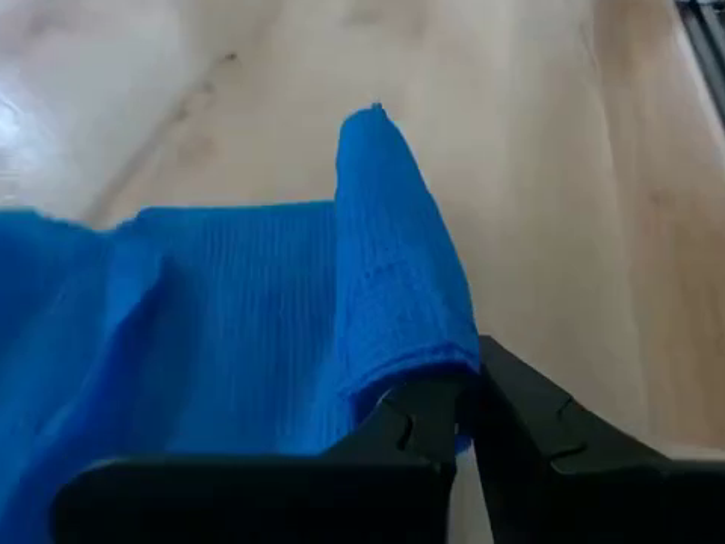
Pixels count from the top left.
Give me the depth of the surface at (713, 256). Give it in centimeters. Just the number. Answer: 15.7
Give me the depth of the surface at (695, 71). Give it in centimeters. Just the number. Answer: 22.4
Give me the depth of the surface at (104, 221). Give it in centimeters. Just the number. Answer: 16.8
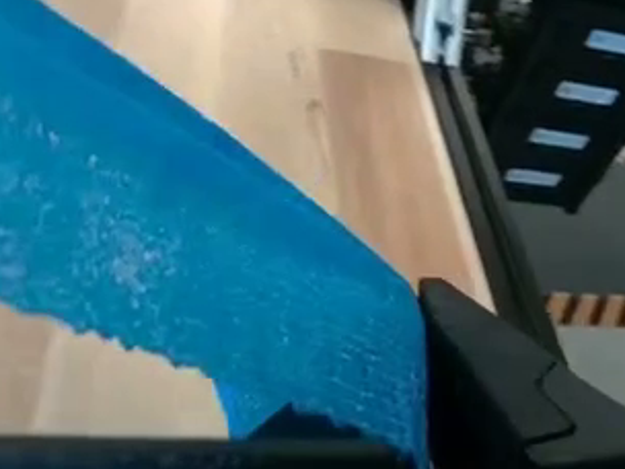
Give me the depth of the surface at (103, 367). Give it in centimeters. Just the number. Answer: 18.9
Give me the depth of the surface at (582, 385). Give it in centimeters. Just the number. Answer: 6.8
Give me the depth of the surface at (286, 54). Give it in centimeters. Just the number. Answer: 30.8
